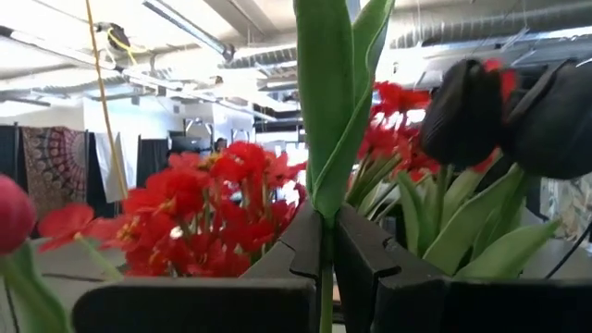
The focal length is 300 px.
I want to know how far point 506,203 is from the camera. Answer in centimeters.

13.3 cm

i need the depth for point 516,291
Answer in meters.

0.034 m

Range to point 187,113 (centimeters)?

514.4 cm

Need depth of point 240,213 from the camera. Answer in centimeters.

18.6 cm

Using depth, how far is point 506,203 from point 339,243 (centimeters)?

9.3 cm

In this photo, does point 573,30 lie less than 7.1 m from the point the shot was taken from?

Yep

